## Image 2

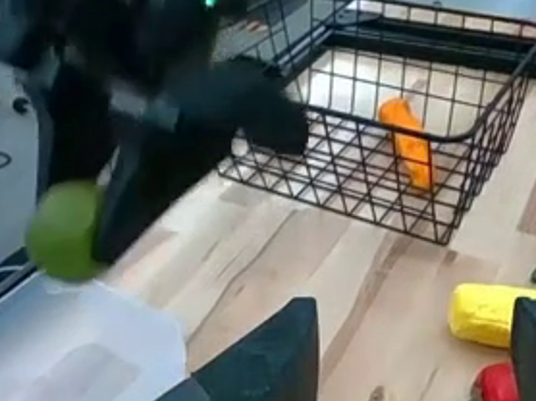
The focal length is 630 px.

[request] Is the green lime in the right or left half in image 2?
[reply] left
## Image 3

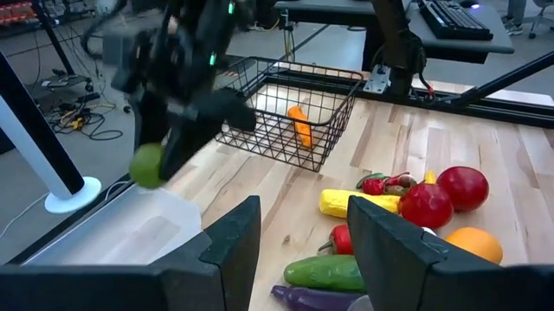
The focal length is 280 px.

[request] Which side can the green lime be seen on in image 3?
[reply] left
